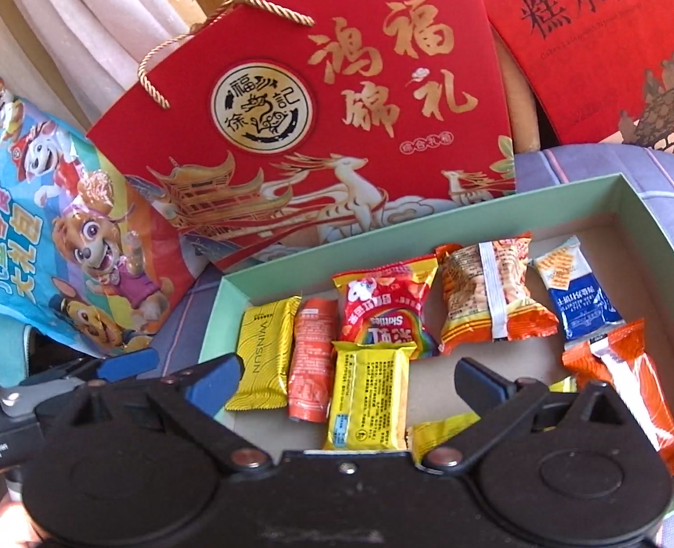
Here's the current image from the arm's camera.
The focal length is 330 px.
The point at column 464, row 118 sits 19.4cm from the camera.
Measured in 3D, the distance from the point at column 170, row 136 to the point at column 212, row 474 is 24.9cm.
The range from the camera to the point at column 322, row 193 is 26.3cm.
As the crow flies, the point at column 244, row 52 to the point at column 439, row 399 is 26.3cm.
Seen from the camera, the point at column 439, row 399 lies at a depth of 21.4cm.
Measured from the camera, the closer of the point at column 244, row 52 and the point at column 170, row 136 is the point at column 244, row 52.
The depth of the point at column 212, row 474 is 4.8cm.
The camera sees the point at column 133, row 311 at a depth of 39.3cm.
